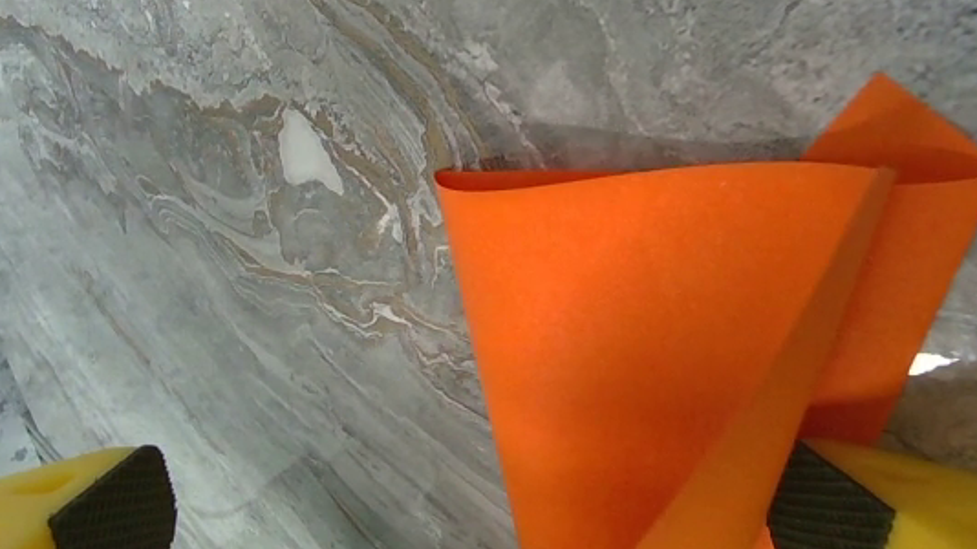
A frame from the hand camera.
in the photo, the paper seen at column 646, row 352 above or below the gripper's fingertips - above
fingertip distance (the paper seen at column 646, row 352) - 3 cm
